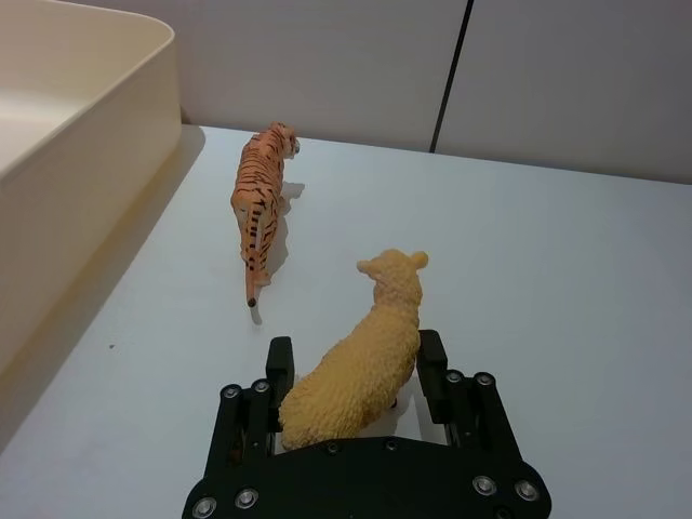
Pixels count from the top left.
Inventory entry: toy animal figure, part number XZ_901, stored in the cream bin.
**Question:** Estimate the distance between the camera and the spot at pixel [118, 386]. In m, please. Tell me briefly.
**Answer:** The spot at pixel [118, 386] sits about 0.180 m away.

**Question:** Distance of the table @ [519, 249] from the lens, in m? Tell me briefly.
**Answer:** 0.287 m from the camera.

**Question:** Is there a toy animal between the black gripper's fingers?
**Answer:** Yes, there is.

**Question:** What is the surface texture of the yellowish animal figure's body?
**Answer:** Its body has a bumpy, woolly texture.

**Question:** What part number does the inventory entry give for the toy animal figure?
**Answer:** The part number given is XZ_901.

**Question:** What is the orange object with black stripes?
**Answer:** A toy tiger.

